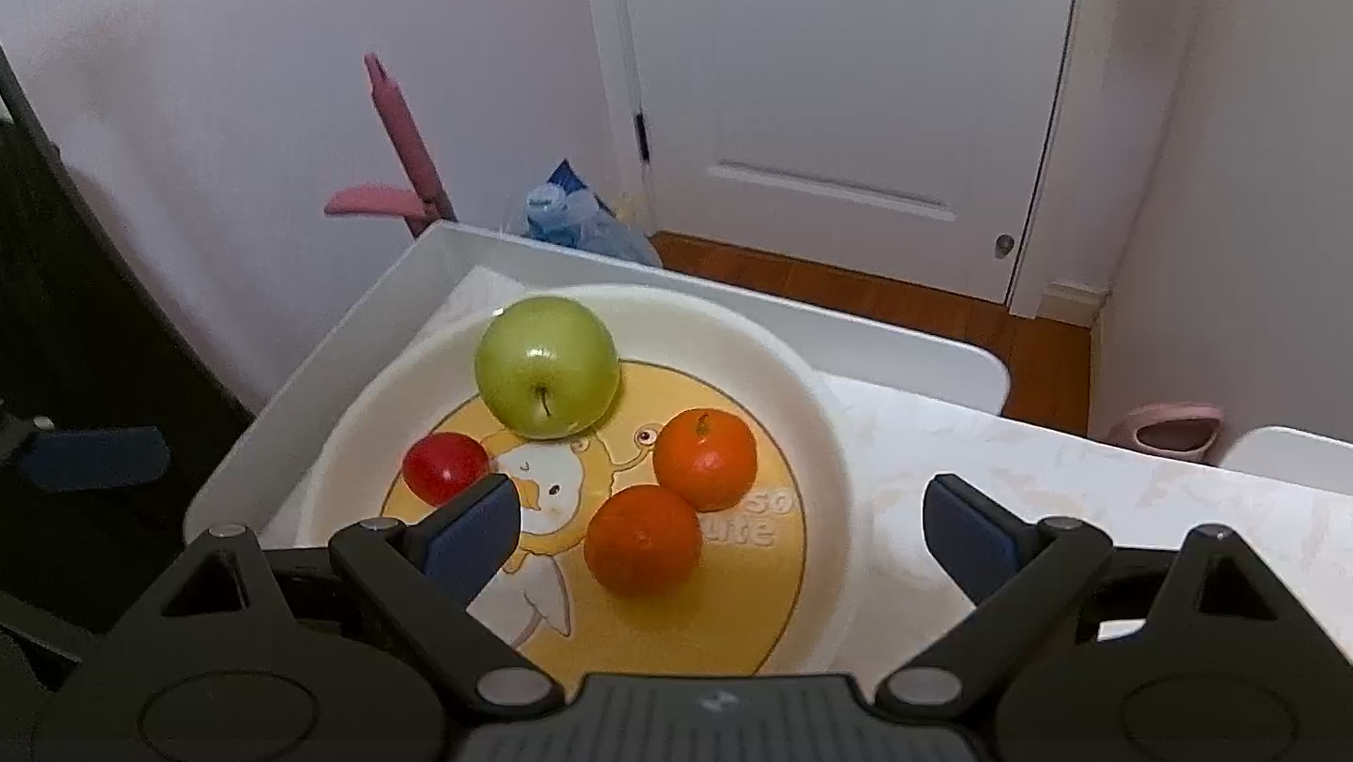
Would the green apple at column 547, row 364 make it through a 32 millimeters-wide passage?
No.

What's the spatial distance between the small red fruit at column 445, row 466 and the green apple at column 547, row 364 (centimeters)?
5.3 centimeters.

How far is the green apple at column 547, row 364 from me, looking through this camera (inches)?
9.4 inches.

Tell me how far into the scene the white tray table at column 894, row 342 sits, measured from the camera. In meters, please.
0.259 meters.

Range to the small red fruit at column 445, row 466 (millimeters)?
234 millimeters.

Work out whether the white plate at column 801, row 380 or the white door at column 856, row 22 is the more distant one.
The white door.

